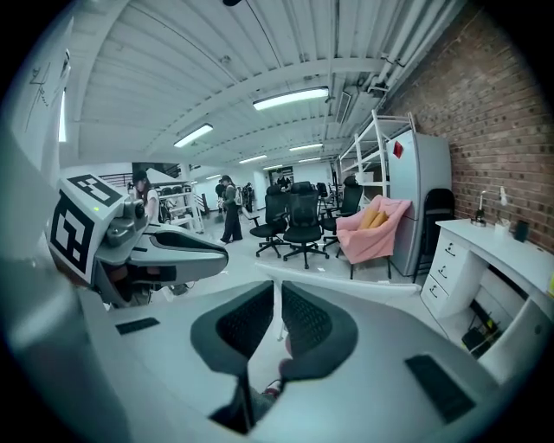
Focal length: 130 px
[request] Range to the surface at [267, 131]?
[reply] 358.0 cm
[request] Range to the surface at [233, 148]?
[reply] 432.5 cm
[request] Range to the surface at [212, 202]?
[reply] 540.5 cm
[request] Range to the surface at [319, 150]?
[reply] 472.5 cm
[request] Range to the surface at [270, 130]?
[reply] 350.0 cm
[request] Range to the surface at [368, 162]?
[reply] 214.4 cm
